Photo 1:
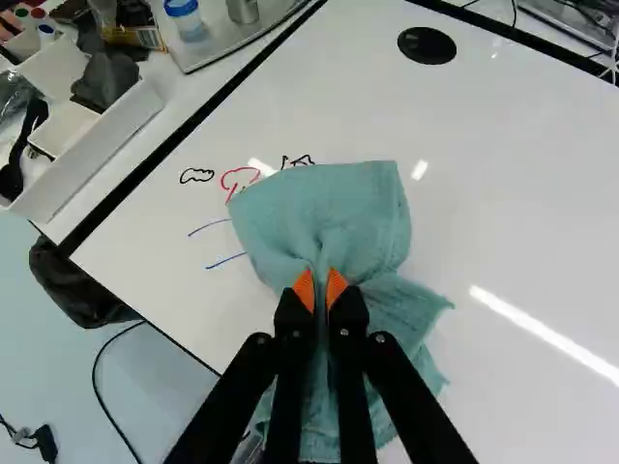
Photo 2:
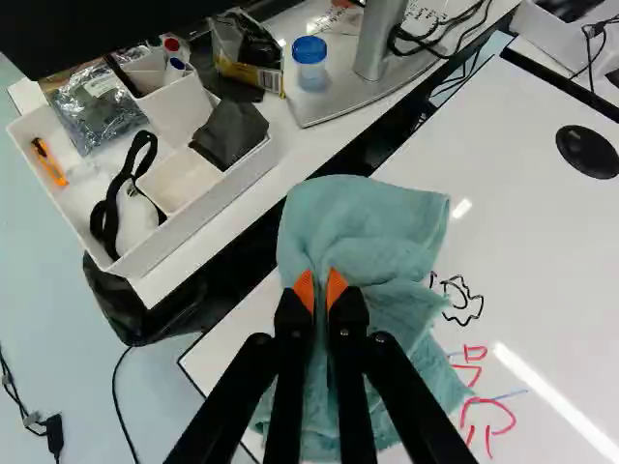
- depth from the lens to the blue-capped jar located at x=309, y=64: 374 mm
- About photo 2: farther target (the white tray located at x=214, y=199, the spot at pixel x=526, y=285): The white tray located at x=214, y=199
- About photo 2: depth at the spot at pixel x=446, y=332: 210 mm
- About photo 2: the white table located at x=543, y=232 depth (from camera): 248 mm
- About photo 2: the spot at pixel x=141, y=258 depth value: 259 mm
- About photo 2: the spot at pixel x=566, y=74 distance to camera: 344 mm
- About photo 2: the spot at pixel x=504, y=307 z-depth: 219 mm
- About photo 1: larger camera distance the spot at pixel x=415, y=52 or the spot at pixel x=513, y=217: The spot at pixel x=415, y=52
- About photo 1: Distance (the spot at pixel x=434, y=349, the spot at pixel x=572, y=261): 178 mm
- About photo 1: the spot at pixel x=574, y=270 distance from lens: 229 mm
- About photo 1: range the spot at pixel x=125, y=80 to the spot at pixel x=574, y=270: 595 mm
